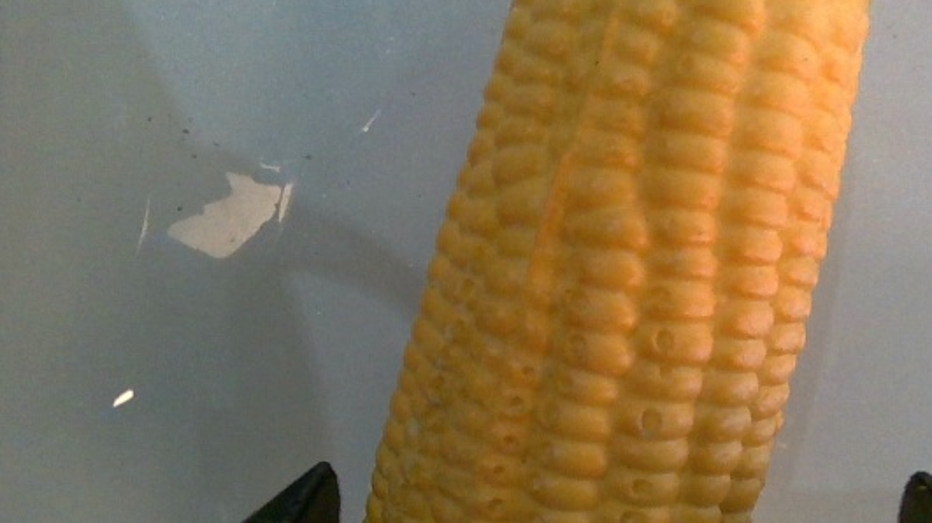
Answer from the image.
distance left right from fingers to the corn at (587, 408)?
0.005 m to the left
